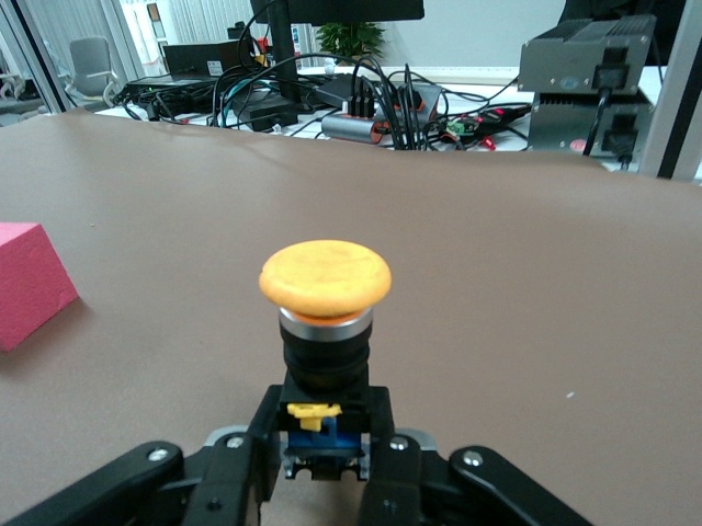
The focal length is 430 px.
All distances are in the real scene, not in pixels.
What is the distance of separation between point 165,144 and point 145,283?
1.428 ft

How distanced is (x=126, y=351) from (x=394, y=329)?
15.8 centimetres

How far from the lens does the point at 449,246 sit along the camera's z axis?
1.042 ft

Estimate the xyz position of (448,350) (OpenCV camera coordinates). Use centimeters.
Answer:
(5.0, 4.4, 22.5)

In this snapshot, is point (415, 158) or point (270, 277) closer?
point (270, 277)

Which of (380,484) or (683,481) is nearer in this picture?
(380,484)

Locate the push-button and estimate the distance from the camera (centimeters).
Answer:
[326,329], 11.5 centimeters

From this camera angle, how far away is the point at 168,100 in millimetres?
883

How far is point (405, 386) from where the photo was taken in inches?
8.14

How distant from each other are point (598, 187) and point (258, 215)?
309mm

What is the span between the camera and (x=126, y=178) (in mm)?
534

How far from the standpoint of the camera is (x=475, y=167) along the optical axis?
17.77 inches

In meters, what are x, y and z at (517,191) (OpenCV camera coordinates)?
(0.149, -0.070, 0.389)

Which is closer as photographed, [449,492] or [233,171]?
[449,492]

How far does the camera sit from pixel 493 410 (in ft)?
0.623

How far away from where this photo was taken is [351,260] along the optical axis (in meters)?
0.123

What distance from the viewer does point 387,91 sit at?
568 mm

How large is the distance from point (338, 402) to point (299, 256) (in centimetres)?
4.4
